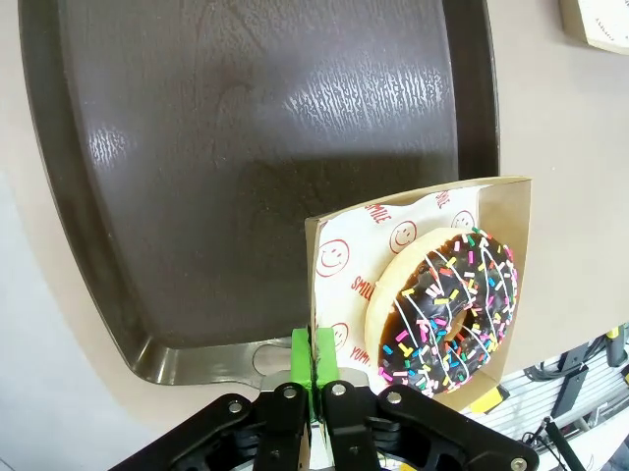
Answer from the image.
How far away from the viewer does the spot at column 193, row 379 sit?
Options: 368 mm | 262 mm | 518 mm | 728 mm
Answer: 262 mm
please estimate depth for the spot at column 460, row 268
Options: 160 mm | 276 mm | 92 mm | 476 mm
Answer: 160 mm
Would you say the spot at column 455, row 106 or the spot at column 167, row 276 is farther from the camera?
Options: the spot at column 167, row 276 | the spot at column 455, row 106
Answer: the spot at column 167, row 276
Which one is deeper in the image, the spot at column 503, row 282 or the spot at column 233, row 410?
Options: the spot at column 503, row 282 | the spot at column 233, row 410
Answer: the spot at column 503, row 282
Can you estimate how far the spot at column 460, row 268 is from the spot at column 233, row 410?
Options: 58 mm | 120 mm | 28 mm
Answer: 120 mm
